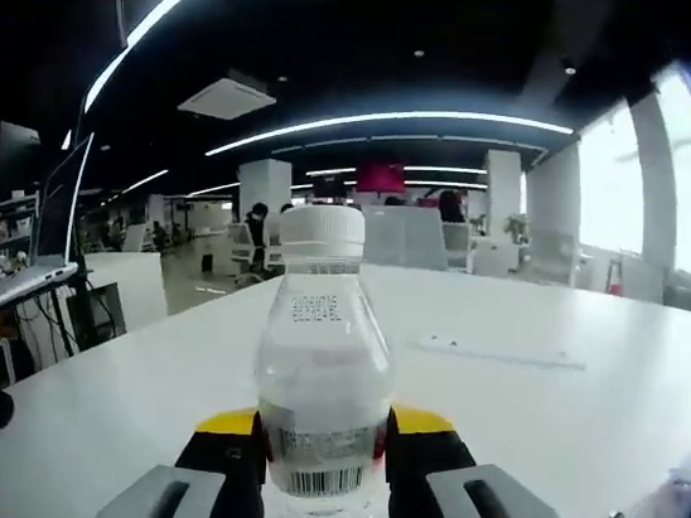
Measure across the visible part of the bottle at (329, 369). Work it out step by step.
Actual size ≈ 4.9 cm
Opposite edges: (255, 369), (391, 369)
Apparent size = 391 − 255 = 136 px
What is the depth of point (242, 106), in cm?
278.7
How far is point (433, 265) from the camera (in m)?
1.370
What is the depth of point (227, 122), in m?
3.468
